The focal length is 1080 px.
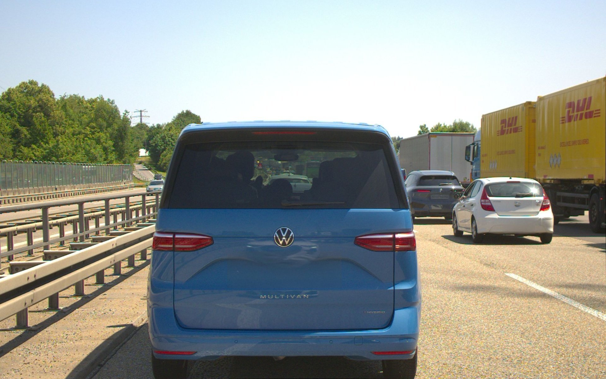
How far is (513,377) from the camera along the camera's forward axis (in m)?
8.17

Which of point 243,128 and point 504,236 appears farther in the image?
point 504,236

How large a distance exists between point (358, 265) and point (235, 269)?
2.65 feet

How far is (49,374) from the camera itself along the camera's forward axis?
25.8 feet

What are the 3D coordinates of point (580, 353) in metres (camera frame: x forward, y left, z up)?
(9.22, -2.38, -1.42)

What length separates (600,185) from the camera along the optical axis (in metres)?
30.5

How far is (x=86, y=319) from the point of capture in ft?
35.3

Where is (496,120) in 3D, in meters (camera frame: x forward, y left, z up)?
(42.42, -7.67, 2.54)

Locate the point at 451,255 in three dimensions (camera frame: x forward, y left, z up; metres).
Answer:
(20.35, -2.82, -1.31)

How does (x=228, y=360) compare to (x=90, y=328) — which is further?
(x=90, y=328)

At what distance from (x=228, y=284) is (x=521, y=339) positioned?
3.99 metres

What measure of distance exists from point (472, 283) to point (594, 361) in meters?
6.43

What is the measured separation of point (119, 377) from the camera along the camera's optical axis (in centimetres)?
804

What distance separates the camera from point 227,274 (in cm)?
707

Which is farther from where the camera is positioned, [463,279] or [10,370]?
[463,279]

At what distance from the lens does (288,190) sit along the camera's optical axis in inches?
296

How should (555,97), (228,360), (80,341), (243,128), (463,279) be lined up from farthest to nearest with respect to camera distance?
(555,97)
(463,279)
(80,341)
(243,128)
(228,360)

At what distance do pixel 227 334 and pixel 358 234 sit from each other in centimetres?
107

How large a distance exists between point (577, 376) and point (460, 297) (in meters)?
5.30

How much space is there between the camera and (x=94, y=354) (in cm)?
876

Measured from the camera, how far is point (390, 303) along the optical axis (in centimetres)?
706

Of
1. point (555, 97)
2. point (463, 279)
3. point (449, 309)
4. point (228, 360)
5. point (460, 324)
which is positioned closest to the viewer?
point (228, 360)

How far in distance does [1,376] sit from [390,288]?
9.35 feet
